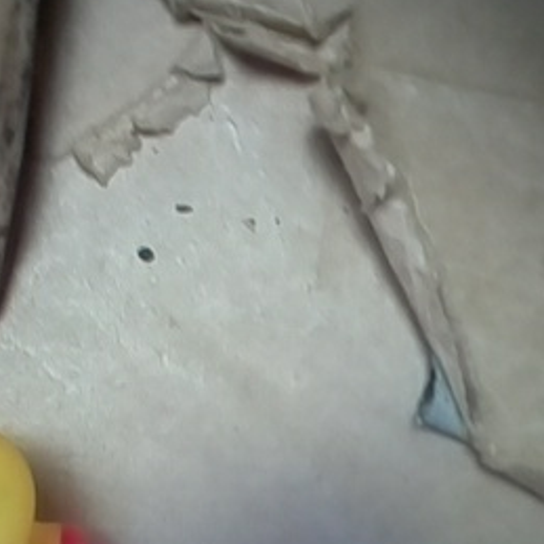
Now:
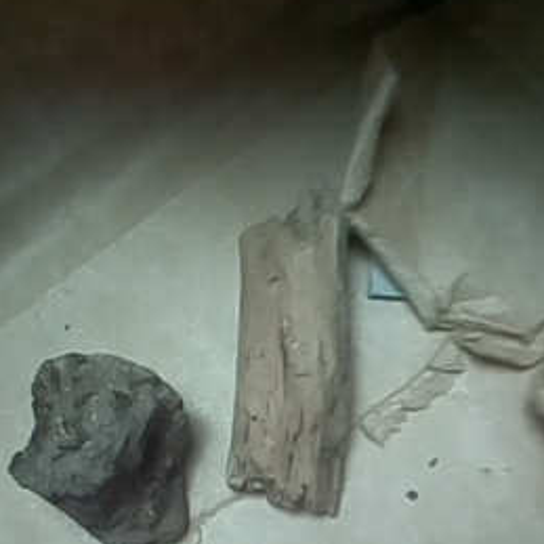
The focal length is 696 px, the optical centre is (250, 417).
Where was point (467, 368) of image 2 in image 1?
[229, 76]
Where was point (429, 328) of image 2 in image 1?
[180, 19]
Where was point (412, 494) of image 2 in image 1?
[145, 253]
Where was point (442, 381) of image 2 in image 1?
[192, 92]
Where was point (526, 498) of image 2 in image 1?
[301, 261]
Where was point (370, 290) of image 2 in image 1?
out of view
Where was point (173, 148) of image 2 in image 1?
out of view
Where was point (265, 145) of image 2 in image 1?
out of view
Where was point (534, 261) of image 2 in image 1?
out of view
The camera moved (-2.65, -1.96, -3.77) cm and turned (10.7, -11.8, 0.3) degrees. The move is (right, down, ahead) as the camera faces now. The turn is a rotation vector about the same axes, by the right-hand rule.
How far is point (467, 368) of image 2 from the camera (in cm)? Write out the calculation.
Match in image 1: (229, 76)
Lens distortion: too large to triangulate
Depth: about 14.1 cm
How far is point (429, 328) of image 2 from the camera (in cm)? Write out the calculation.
Match in image 1: (180, 19)
Lens distortion: too large to triangulate
Depth: about 14.3 cm
